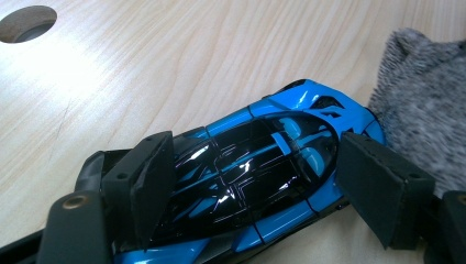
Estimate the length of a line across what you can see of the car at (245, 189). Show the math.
Physical size ≈ 5.7 cm
Opposite edges: (215, 123), (270, 244)
Size in pixels = √((270 - 215)² + (244 - 123)²) = 133 px
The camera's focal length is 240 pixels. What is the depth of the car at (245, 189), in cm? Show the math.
Distance = focal length × physical size / size in pixels = 240 × 5.7 / 133 = 10.3 cm
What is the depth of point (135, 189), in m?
0.062
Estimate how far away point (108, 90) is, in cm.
16.6
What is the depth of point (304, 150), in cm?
11.1
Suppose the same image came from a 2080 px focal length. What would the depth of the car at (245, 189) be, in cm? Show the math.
Distance = focal length × physical size / size in pixels = 2080 × 5.7 / 133 = 89.1 cm
